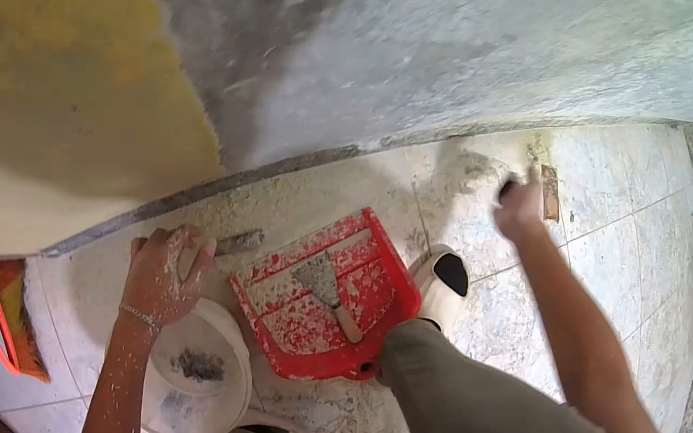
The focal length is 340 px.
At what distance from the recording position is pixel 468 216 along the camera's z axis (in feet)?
2.154

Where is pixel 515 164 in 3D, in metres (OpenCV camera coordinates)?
(0.378, -0.126, 0.690)

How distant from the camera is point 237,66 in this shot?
0.193 metres

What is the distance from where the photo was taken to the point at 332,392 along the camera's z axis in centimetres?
57.8

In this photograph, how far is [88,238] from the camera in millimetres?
460

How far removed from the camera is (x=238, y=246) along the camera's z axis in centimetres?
54.5

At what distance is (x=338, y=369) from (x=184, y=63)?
48.0 centimetres

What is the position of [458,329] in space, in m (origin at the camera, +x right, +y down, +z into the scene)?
(0.232, 0.229, 0.643)

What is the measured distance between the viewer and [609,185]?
0.769 metres

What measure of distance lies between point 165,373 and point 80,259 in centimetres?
27.2

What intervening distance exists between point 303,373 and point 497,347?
0.440 meters

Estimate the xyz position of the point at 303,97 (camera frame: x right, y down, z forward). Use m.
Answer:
(-0.037, -0.105, 0.282)

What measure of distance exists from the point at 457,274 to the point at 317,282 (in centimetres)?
26.5

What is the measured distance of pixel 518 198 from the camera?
48.4 cm

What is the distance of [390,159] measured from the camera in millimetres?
634

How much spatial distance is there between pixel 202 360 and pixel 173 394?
83mm

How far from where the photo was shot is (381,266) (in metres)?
0.613
